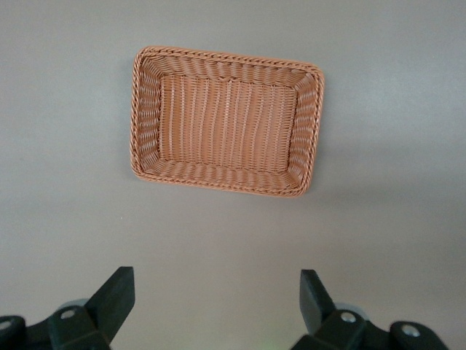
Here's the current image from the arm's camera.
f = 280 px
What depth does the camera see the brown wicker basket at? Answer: The brown wicker basket is at a depth of 57.1 centimeters.
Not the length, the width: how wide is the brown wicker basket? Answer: The brown wicker basket measures 24.1 centimeters across.
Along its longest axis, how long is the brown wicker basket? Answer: In real life, the brown wicker basket is about 34.2 centimeters long.
